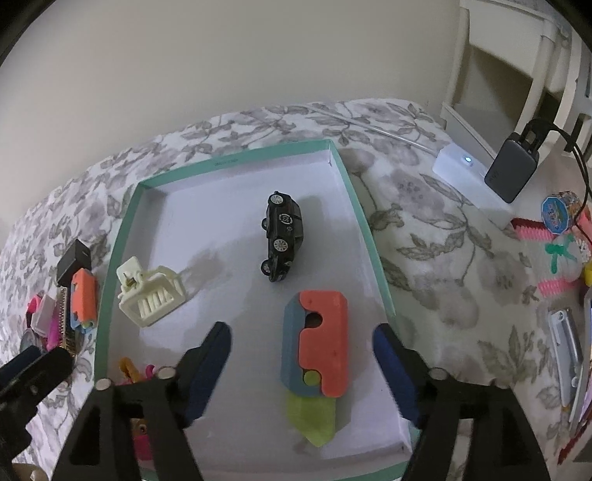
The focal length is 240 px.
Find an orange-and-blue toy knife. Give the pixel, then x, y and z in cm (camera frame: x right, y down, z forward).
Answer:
(317, 349), at (1.3, 6.5, 13.3)

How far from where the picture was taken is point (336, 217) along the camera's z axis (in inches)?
8.41

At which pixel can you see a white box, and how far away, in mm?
(467, 174), 210 mm

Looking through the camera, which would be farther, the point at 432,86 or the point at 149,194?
the point at 432,86

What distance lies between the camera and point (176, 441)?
0.039 metres

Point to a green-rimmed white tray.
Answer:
[358,197]

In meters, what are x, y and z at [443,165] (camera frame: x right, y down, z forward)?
(0.170, -0.091, 0.233)

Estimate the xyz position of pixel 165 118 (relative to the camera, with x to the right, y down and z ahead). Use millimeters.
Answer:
(-244, -235, 359)

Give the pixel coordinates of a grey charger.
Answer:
(512, 172)

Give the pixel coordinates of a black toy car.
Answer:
(282, 234)

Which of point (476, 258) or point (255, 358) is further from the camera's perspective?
point (476, 258)

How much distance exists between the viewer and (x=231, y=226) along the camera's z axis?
218 millimetres

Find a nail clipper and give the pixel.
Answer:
[566,349]

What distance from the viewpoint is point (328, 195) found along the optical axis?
0.753ft

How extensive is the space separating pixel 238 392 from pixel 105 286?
5.92 inches

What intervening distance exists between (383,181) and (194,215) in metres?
0.202

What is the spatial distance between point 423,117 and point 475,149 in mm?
110

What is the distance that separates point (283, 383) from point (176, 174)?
23.9 cm

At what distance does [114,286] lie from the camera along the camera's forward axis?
174mm

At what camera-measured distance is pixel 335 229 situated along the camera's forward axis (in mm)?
206

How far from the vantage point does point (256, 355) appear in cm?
15.2

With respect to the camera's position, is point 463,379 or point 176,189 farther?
point 176,189

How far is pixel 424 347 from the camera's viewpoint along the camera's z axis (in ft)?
0.473
